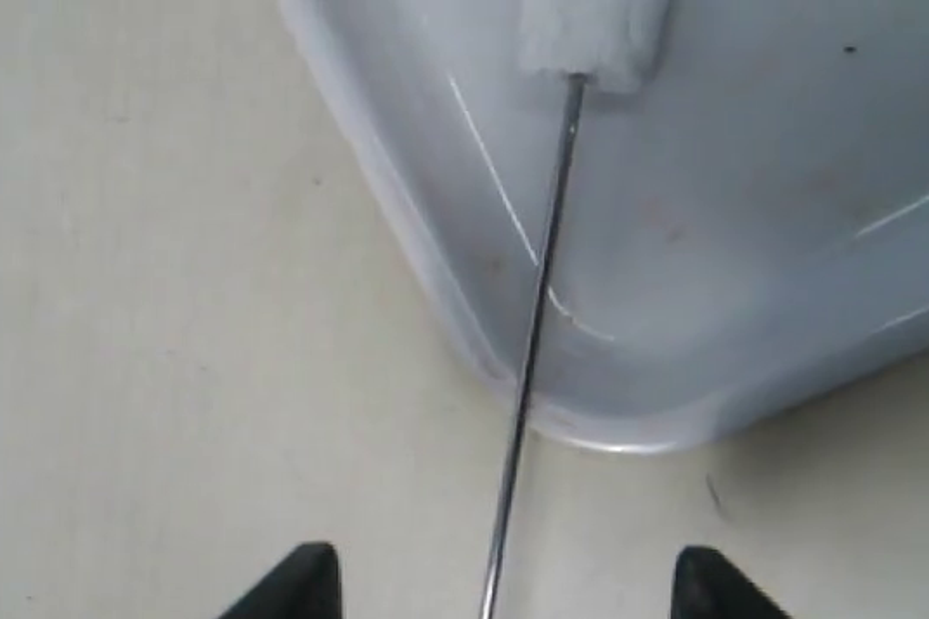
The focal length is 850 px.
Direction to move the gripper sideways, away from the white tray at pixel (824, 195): left.
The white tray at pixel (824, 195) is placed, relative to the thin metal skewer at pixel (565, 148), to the right in this shot.
